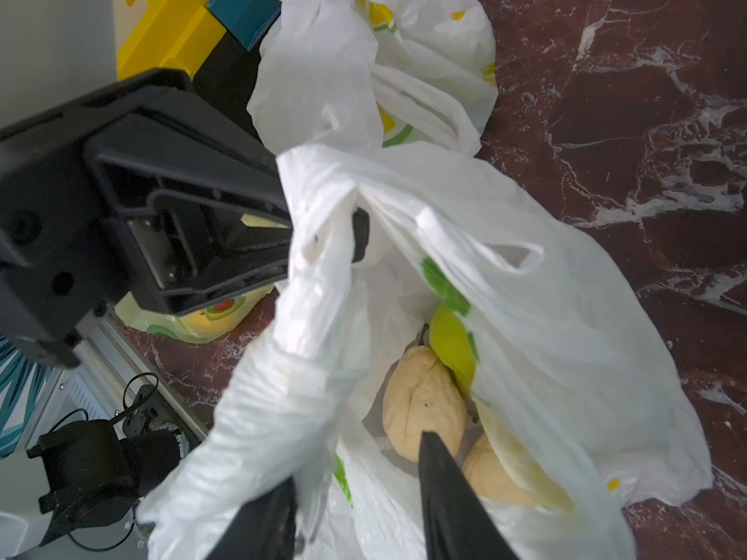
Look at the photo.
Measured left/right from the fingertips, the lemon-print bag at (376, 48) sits 1.2 cm to the right.
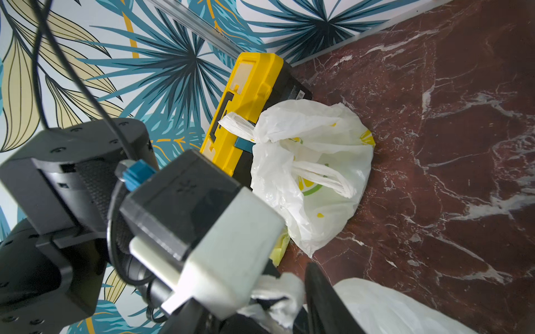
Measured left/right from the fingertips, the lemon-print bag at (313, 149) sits 8.0 cm to the right.
